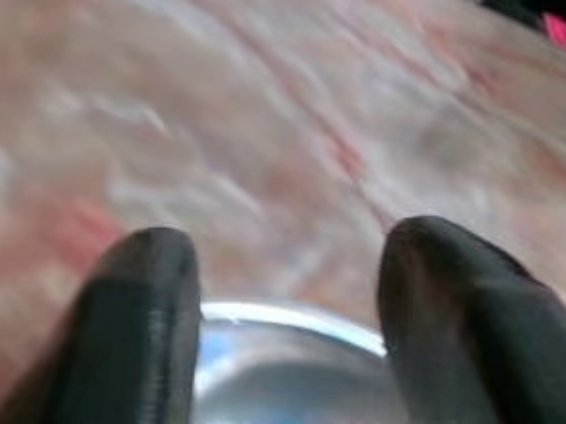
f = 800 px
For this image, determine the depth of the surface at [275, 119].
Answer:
Roughly 0.45 meters.
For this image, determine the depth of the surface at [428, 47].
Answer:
Roughly 0.72 meters.
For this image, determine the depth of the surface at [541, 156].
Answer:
Roughly 0.62 meters.
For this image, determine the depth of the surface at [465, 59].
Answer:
Roughly 0.75 meters.
